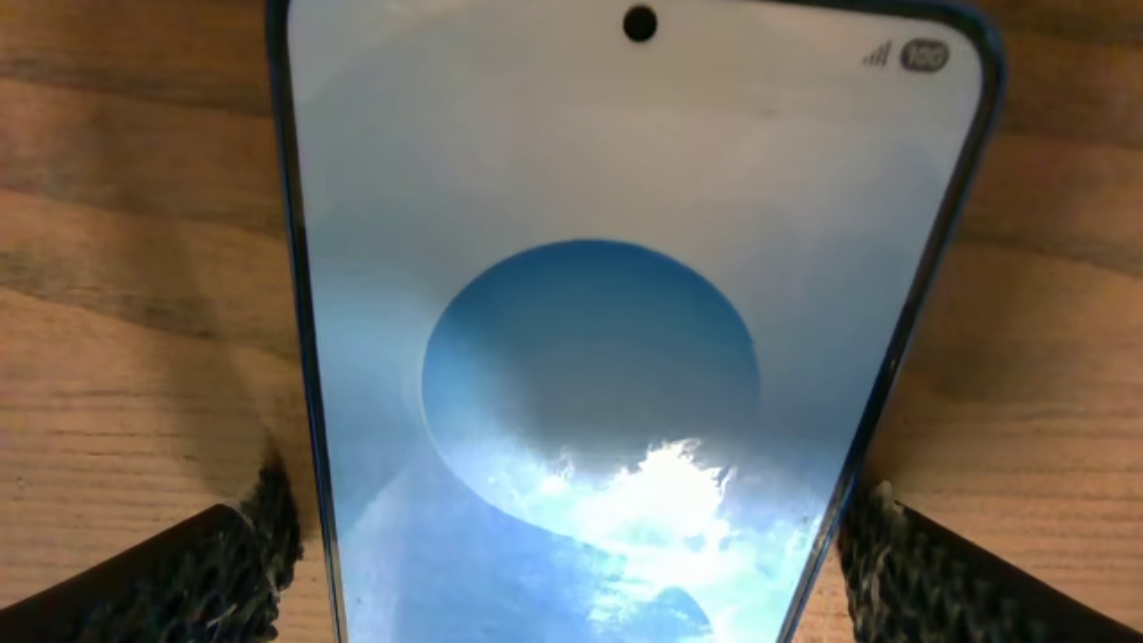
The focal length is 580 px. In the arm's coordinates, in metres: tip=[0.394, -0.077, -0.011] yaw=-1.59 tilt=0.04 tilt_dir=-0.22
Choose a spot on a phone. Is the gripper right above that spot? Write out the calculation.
Phone: at (625, 193)
Spot straight below the gripper: (570, 527)
Error right in the image ≈ 0.006 m
Error up in the image ≈ 0.056 m
Image right, in the arm's axes = (cos(yaw), sin(yaw)) = (cos(-1.59), sin(-1.59)) = (-0.019, -1.000)
Image up, in the arm's axes = (-sin(yaw), cos(yaw)) = (1.000, -0.019)
Move = error right * image right + error up * image up = 0.006 * (-0.019, -1.000) + 0.056 * (1.000, -0.019) = (0.056, -0.007) m
Goal = tip + move = (0.394, -0.077) + (0.056, -0.007) = (0.450, -0.084) m
Length of the move = sqrt(0.056^2 + (-0.007)^2) = 0.056 m
Lined up (within 0.02 m)? 0.056 >= 0.02, so no
